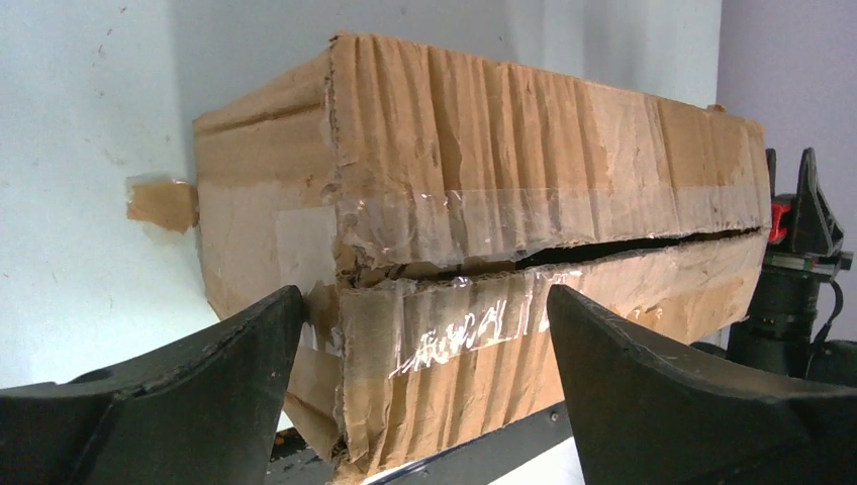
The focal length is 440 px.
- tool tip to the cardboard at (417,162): 1.9 inches
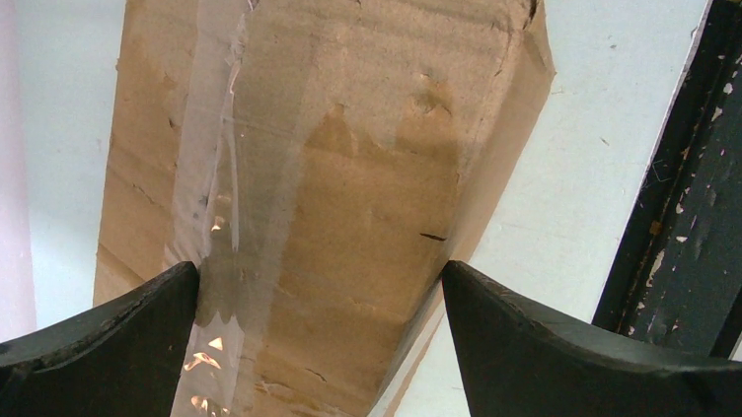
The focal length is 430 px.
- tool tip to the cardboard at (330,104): 2.4 inches
